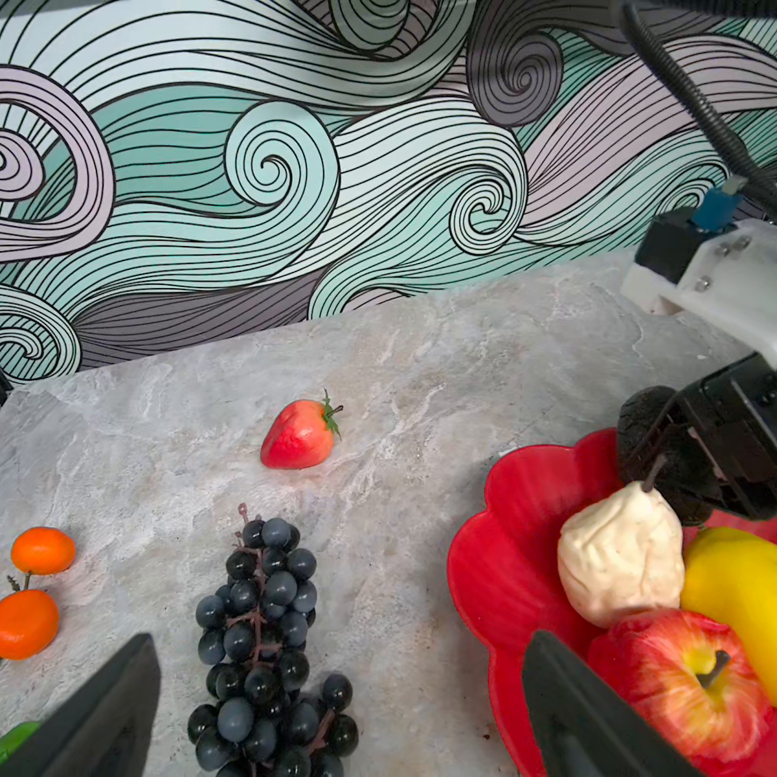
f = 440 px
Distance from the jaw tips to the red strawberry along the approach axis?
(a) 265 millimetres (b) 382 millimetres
a
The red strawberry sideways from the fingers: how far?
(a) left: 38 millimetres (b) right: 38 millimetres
a
